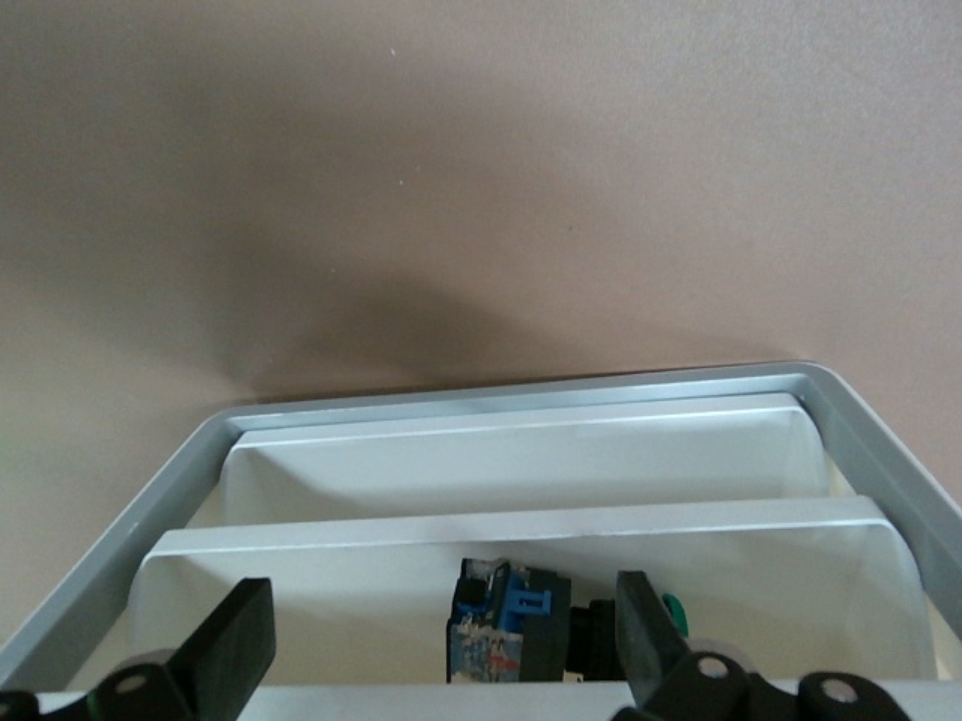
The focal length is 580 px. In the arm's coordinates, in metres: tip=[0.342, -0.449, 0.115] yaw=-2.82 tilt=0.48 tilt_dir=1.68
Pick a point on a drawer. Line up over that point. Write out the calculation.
Drawer: at (526, 518)
Going straight down, the gripper lands at: (449, 587)
Error right in the image ≈ 0.020 m
Error up in the image ≈ -0.009 m (measured parallel to the ground, though from here the point appears above the landing spot)
Image right, in the arm's axes = (cos(yaw), sin(yaw)) = (cos(-2.82), sin(-2.82)) = (-0.949, -0.316)
Image up, in the arm's axes = (-sin(yaw), cos(yaw)) = (0.316, -0.949)
Move = error right × image right + error up × image up = 0.020 × (-0.949, -0.316) + (-0.009) × (0.316, -0.949) = (-0.022, 0.002) m
Target = tip + move = (0.342, -0.449) + (-0.022, 0.002) = (0.320, -0.447) m
Distance to move = √((-0.022)² + 0.002²) = 0.022 m
Already lined up (within 0.02 m)? 0.022 ≥ 0.02, so no
